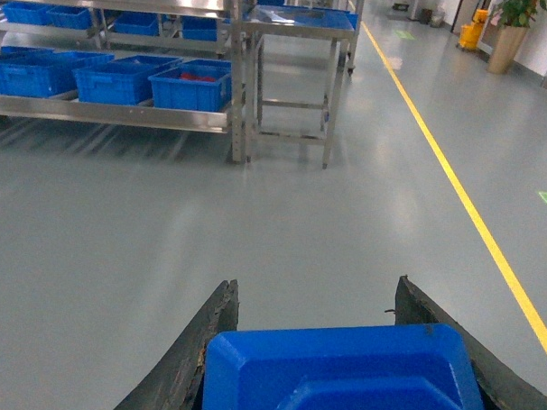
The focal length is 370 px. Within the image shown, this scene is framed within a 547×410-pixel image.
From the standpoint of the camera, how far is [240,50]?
183.2cm

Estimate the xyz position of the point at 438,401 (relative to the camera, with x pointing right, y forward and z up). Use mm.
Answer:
(30, 65, -36)

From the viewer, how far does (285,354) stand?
0.197ft

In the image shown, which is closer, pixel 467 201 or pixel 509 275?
pixel 509 275

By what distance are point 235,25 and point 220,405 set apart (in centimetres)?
190.5

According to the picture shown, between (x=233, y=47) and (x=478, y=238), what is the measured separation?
151.1 centimetres

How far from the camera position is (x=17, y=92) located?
1.997m

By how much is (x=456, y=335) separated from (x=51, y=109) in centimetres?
230.0

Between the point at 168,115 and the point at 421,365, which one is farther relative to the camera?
the point at 168,115

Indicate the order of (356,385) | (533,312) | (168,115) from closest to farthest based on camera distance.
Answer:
(356,385), (533,312), (168,115)

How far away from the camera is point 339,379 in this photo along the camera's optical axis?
5.8cm

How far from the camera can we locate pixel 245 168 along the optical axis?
2.170 metres

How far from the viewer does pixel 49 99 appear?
1.940 meters

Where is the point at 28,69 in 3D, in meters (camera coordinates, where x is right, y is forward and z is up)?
(-1.266, 1.947, 0.702)

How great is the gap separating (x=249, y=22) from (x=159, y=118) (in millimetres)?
663

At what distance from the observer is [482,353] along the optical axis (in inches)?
2.50

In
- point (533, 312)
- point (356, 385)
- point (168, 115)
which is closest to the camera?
point (356, 385)

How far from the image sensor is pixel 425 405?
0.064 metres

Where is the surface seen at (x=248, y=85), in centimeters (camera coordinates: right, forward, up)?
(-13.1, 196.8, 63.9)

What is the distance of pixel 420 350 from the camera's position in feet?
0.233

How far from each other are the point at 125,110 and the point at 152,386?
208.0 centimetres

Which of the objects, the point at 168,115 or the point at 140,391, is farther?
the point at 168,115

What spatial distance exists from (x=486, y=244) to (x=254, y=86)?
146.3 centimetres
